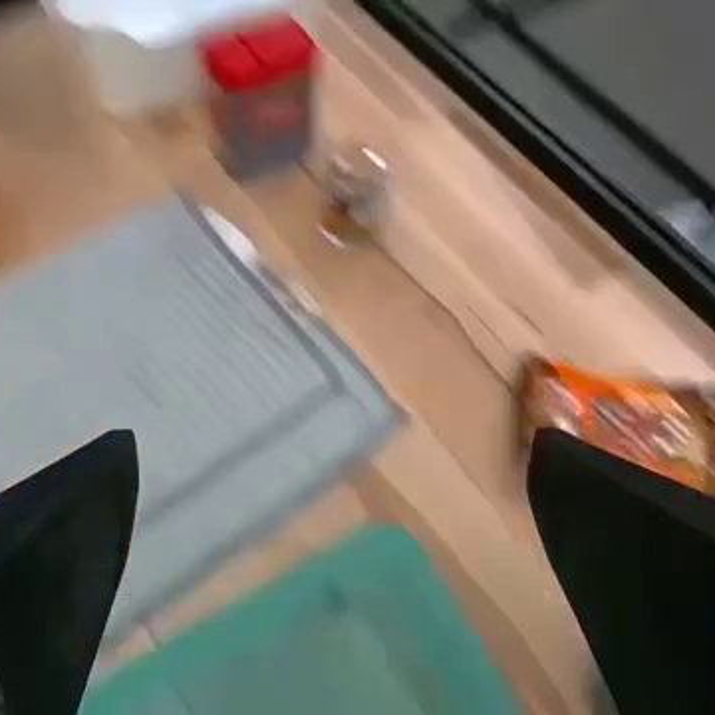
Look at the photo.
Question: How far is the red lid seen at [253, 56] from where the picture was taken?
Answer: 38.1 centimetres.

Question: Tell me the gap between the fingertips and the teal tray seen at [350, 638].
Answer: 22.4 centimetres.

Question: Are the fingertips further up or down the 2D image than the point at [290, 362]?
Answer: Down.

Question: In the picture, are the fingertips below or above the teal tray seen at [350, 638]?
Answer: Above.

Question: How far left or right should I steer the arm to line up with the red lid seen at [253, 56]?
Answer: Left by 3.1 centimetres.

